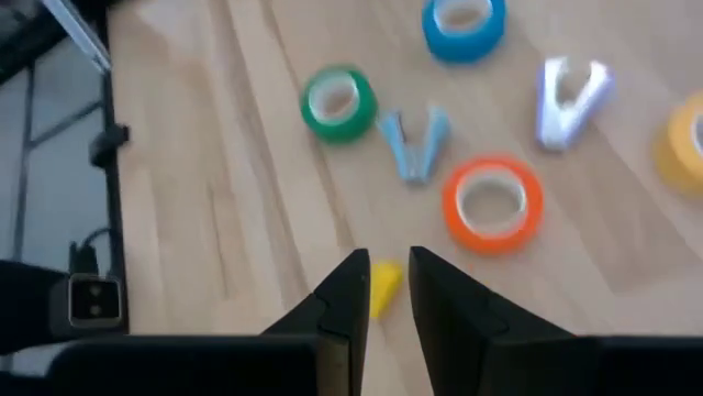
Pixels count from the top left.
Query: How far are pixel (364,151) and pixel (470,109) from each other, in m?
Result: Around 0.089 m.
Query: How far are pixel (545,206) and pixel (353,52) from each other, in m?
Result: Around 0.212 m.
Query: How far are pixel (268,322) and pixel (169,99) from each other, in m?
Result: Around 0.281 m.
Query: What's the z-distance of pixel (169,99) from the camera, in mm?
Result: Around 401 mm.
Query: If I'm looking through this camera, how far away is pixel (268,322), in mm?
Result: Depth: 282 mm.
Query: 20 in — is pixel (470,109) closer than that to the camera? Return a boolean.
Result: true
